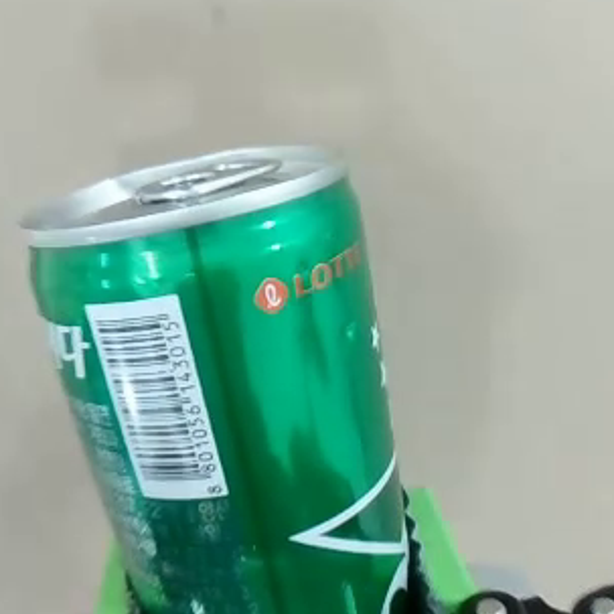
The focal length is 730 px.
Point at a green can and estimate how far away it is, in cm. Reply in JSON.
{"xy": [203, 290], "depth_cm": 9.7}
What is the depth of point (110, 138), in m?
0.20
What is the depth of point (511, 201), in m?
0.23
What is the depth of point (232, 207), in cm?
9.5
